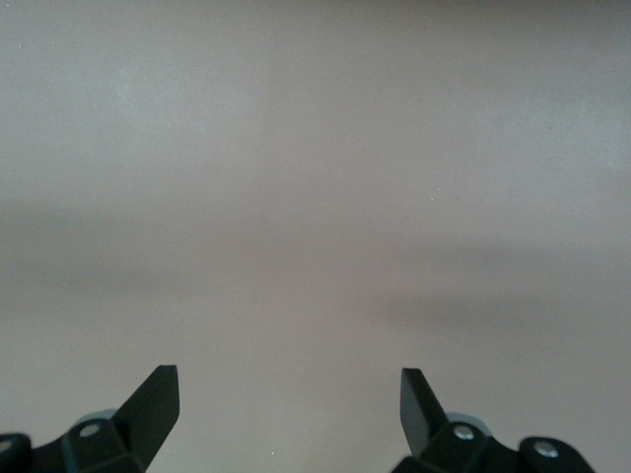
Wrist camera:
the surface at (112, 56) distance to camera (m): 0.50
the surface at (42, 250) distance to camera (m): 0.56
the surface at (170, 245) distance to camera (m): 0.55
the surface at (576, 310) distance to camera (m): 0.55
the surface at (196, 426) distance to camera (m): 0.61
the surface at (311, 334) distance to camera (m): 0.57
